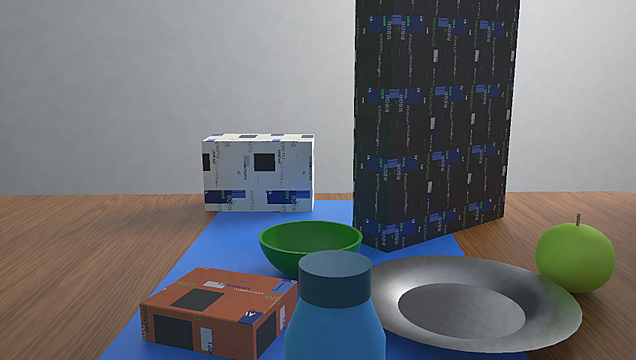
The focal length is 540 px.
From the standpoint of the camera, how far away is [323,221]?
1.706 ft

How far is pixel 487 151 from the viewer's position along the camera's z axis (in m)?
0.604

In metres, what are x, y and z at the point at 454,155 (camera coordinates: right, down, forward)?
(0.145, -0.026, 0.568)

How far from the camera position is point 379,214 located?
20.90 inches

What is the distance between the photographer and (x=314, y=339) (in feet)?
0.685

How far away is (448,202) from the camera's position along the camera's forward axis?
576mm

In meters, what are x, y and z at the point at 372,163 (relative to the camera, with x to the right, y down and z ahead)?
(0.054, -0.016, 0.528)

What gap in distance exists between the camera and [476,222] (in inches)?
24.22

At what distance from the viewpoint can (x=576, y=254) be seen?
416mm

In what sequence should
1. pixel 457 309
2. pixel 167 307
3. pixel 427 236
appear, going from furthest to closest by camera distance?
pixel 427 236
pixel 457 309
pixel 167 307

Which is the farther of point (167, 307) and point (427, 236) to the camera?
point (427, 236)

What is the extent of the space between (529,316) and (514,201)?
14.14 inches

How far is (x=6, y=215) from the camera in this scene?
663 millimetres

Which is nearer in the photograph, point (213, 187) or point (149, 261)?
point (149, 261)

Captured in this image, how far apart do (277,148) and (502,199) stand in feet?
0.908

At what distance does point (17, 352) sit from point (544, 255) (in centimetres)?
39.4

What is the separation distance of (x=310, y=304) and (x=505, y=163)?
1.575 feet
